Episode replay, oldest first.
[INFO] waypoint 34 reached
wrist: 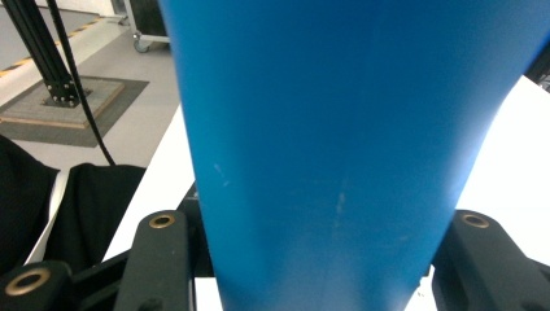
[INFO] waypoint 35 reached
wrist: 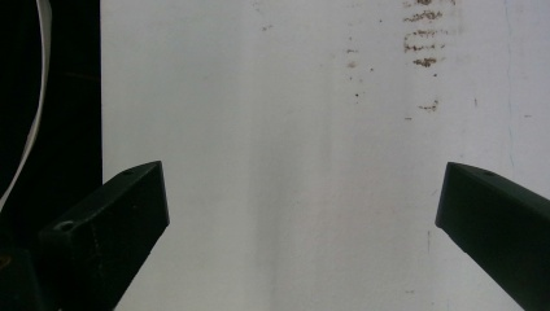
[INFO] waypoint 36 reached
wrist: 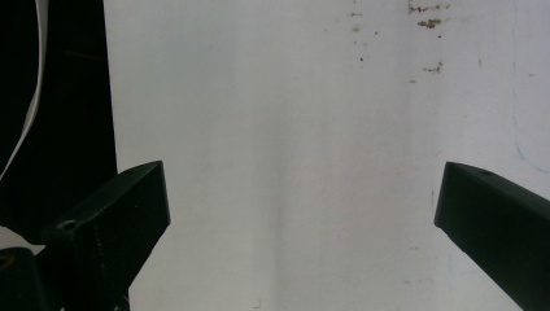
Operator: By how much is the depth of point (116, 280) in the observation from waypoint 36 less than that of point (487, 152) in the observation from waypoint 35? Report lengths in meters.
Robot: 0.136 meters
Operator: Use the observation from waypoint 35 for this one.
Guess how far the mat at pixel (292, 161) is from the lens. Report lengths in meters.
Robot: 0.206 meters
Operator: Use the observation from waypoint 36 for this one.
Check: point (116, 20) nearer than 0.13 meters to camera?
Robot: no
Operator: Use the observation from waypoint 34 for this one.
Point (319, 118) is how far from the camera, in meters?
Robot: 0.042 meters
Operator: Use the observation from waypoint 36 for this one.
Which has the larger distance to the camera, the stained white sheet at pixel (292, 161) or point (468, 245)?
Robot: the stained white sheet at pixel (292, 161)
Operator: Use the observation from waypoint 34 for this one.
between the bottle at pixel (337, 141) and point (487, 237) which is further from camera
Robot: point (487, 237)
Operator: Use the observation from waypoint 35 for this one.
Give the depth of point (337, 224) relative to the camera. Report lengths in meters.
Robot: 0.205 meters
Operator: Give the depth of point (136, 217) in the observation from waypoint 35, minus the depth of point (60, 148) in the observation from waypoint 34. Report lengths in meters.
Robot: -1.100 meters
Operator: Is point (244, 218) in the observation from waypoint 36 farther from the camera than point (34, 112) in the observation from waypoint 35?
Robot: no
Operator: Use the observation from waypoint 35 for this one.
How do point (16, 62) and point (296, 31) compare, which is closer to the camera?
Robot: point (296, 31)
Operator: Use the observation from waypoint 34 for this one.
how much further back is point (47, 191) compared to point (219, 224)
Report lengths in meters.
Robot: 0.270 meters
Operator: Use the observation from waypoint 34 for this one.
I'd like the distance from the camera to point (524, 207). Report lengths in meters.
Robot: 0.258 meters
